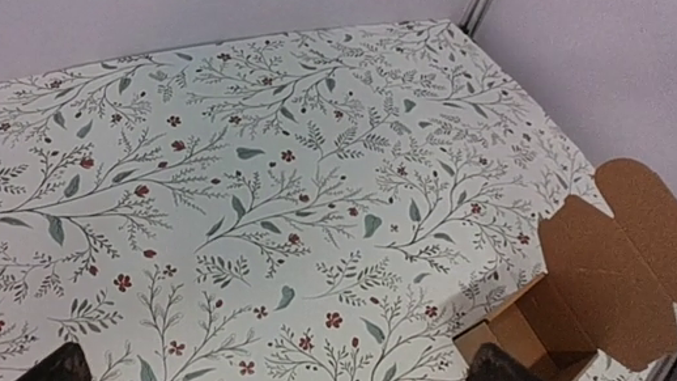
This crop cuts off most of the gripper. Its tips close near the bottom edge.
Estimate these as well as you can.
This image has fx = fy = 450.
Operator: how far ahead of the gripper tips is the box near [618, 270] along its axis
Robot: 175 millimetres
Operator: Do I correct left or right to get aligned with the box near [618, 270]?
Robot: Right
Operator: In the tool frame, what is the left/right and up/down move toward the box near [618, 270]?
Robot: 308 millimetres to the right, 146 millimetres down
